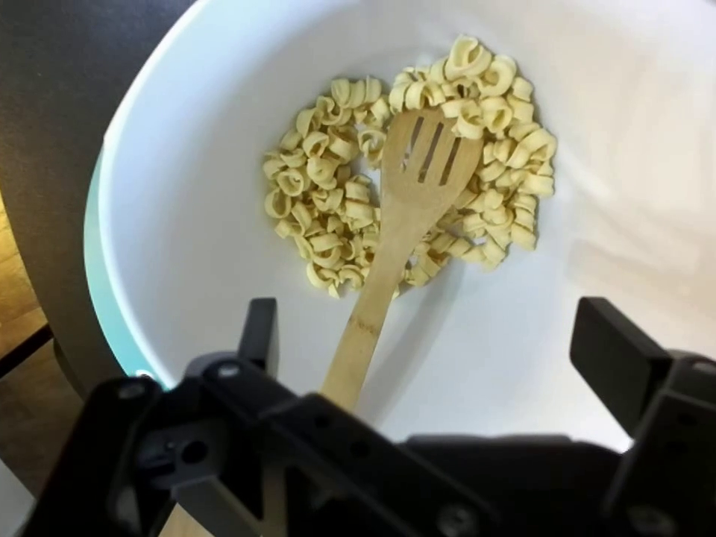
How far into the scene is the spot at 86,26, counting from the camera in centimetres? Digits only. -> 38.7
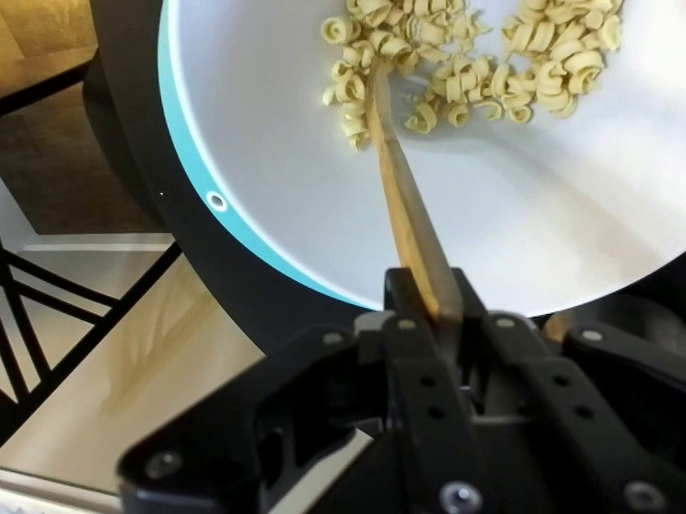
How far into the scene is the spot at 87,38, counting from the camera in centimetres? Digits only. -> 140.5
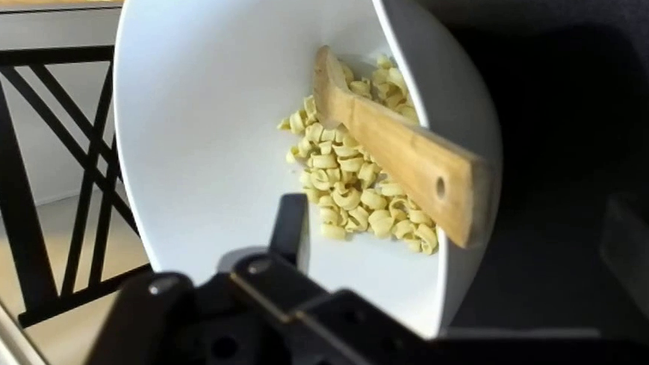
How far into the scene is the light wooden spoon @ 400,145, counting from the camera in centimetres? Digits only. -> 19.7
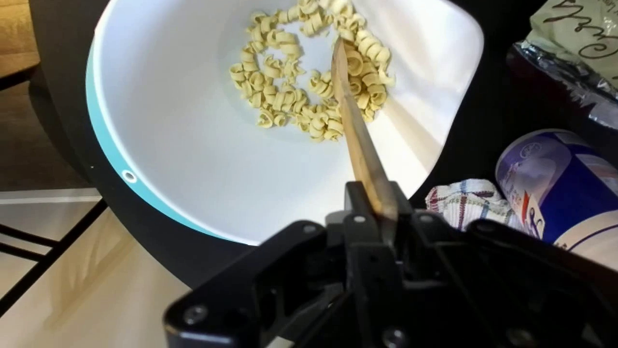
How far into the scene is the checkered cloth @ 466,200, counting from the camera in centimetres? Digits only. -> 49.6
